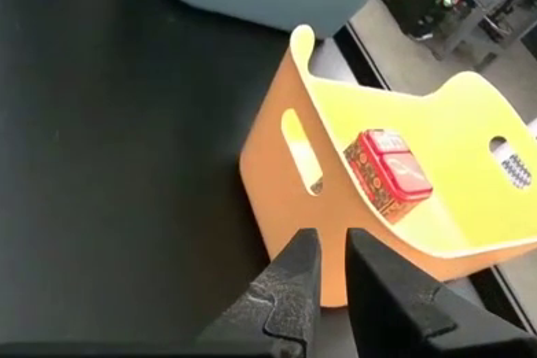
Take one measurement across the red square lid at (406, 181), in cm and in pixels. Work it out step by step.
Actual size ≈ 3.9 cm
Endpoints: (391, 154), (417, 199)
Size in the image = √((417 - 391)² + (199 - 154)²) = 52 px
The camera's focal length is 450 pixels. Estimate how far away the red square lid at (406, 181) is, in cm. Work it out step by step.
Distance from the camera = focal length · actual size / size in the image = 450 · 3.9 / 52 = 33.8 cm
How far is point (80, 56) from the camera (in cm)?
34.3
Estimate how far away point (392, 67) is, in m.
2.556
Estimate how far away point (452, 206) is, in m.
0.470
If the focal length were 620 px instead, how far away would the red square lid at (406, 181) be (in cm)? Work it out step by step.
Distance from the camera = focal length · actual size / size in the image = 620 · 3.9 / 52 = 46.5 cm
